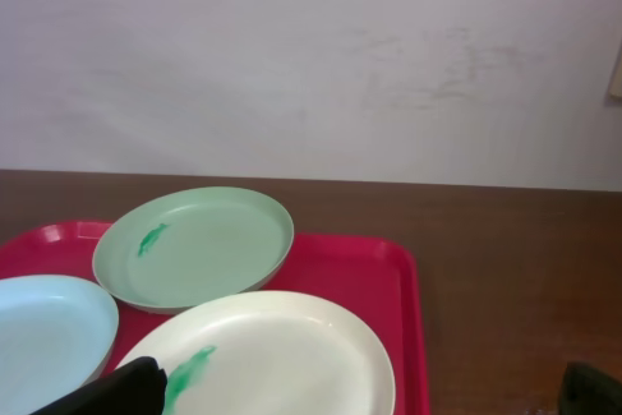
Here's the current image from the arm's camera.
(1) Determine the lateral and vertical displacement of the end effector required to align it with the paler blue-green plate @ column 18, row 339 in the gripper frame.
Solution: Left 0.273 meters, down 0.145 meters.
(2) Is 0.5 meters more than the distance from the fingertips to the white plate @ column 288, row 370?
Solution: Yep.
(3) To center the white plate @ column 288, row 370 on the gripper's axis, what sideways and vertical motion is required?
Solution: Left 0.054 meters, down 0.155 meters.
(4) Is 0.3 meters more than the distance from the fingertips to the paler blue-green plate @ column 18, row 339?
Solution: Nope.
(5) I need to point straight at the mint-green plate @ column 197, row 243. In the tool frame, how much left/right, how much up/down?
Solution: Left 0.178 meters, down 0.131 meters.
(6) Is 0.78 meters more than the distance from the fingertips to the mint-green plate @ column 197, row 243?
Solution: Yep.
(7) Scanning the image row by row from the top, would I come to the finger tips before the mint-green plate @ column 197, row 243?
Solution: Nope.
